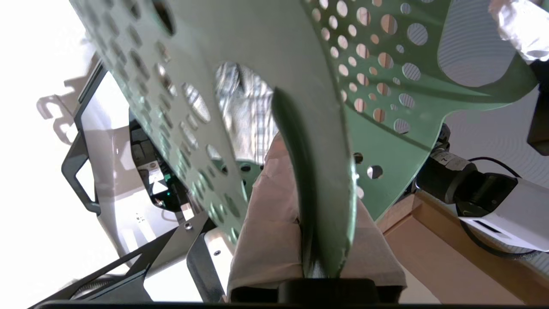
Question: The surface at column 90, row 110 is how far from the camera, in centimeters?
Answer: 58.4

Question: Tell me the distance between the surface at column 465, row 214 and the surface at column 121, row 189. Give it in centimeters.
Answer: 71.1

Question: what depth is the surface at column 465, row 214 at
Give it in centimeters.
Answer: 42.7

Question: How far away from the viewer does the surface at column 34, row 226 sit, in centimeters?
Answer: 82.0

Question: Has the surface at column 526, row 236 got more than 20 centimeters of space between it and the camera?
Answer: yes

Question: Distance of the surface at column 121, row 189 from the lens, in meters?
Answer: 0.674

